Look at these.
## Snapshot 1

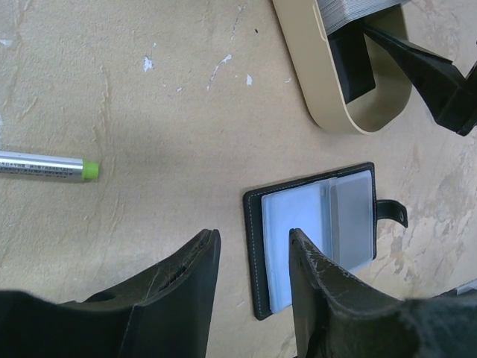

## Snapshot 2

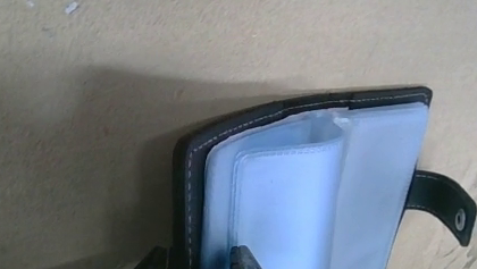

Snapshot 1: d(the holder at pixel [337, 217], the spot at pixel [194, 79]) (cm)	16.5
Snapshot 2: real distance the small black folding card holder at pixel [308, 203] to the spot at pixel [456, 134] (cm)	12.9
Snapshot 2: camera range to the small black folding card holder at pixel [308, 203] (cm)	17.1
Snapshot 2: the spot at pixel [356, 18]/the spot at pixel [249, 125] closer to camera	spot at pixel [249, 125]
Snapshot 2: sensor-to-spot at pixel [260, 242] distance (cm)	16.2
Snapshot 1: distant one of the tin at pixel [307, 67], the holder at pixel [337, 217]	holder
